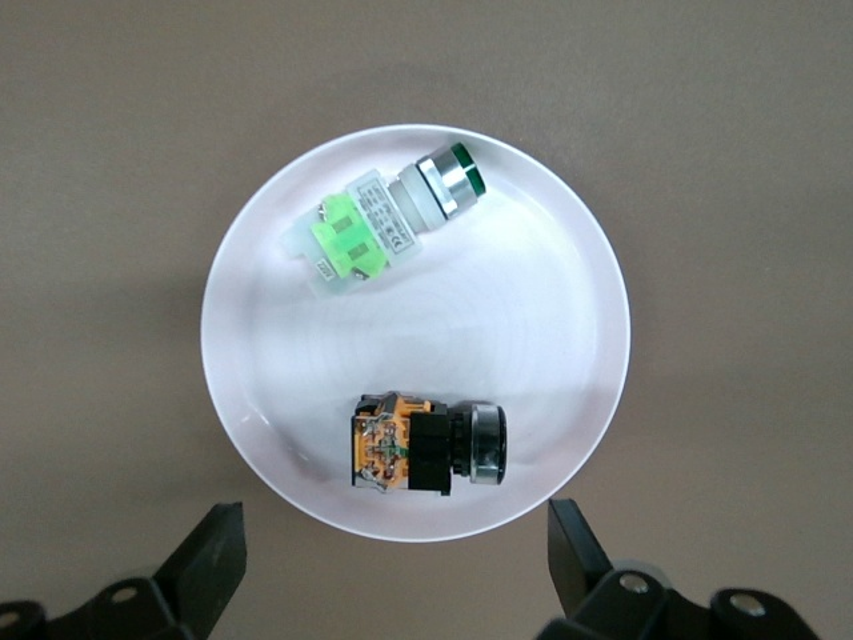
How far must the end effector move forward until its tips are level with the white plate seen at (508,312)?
Roughly 80 mm.
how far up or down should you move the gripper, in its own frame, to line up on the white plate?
Up 55 mm.
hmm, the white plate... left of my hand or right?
Right.
